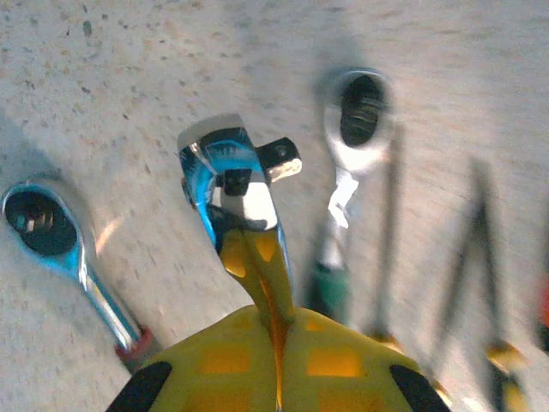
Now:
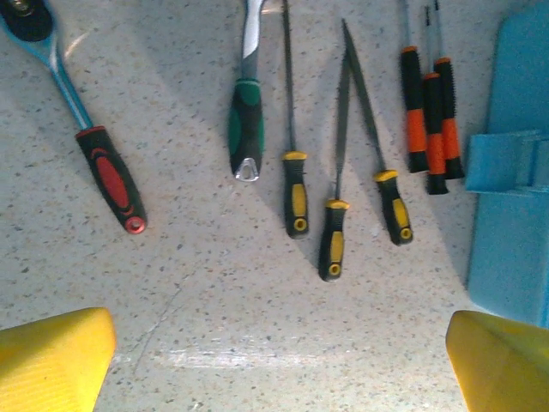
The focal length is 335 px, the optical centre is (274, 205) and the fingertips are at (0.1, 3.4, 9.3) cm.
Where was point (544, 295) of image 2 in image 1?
out of view
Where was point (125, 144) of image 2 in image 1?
[174, 334]
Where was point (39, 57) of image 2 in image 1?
[66, 272]
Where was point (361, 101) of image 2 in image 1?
[486, 265]
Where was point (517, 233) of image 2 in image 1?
out of view
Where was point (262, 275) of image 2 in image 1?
out of view
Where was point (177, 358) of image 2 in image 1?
out of view
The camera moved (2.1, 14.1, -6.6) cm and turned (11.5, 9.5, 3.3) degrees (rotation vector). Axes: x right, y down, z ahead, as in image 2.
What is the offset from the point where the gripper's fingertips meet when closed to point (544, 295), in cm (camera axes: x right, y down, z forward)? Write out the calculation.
Match in image 1: out of view, so can't triangulate
Depth by eye ≈ 22.5 cm
Right of the camera ≈ 18.4 cm
Down from the camera ≈ 6.1 cm
Offset = (right, down, depth) − fingertips = (18.4, 6.1, 22.5) − (0.1, 3.4, 9.3) = (18.3, 2.7, 13.2) cm
Between the fingers? no
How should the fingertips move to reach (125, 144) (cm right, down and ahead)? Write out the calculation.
Match in image 1: (174, 334)
Lens distortion: small
Corrected for the turn = (174, 334) rotated by (-11.5, -9.5, -3.3) degrees = (105, 441)
Disparity in y = 441 − 144 = 297 px
Pixels from centre = 441 − 205 = 236 px
Depth = (focal length × move down − pixels from centre × move ahead) ÷ disparity = (335 × 14.1 − 236 × (-6.6)) ÷ 297 = (4723.5 − (-1557.6)) ÷ 297 = 6281.1 ÷ 297 = 21.1 cm
Right of the camera = (x − centre x) × depth ÷ focal length = (125 − 274) × 21.1 ÷ 335 = -9.4 cm
Down from the camera = (y − centre y) × depth ÷ focal length = (144 − 205) × 21.1 ÷ 335 = -3.8 cm
Offset = (right, down, depth) − fingertips = (-9.4, -3.8, 21.1) − (0.1, 3.4, 9.3) = (-9.5, -7.2, 11.8) cm
Between the fingers? no
